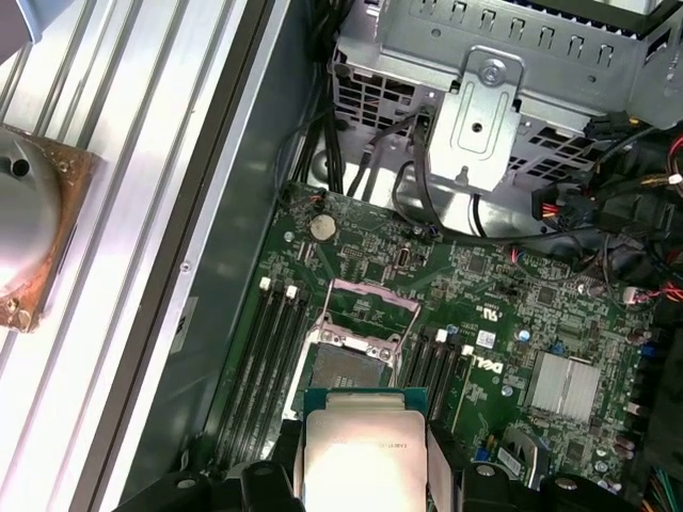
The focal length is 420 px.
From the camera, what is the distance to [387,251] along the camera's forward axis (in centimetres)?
33.1

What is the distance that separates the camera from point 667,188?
0.25 metres

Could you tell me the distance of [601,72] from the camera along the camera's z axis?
256 millimetres

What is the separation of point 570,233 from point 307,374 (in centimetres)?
22.2

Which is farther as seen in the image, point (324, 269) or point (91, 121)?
point (91, 121)

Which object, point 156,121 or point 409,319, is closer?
point 409,319

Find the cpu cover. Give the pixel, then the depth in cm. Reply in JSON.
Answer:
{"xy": [374, 289], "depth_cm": 32.8}

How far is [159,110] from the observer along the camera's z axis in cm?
36.5

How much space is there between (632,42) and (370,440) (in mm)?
283

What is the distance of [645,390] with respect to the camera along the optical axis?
309mm

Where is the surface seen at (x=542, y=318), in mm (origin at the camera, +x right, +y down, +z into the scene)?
(155, 44, 325)

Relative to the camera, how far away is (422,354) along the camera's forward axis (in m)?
0.32

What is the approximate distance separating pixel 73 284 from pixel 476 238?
33.3 cm

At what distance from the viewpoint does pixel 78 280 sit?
0.35m

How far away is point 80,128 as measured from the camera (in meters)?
0.36

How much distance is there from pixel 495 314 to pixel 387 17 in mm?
222

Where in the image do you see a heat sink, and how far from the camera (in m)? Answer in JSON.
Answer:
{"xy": [27, 229], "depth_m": 0.317}

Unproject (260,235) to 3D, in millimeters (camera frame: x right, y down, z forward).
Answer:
(-62, -20, 323)

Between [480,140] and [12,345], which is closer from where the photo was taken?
[480,140]
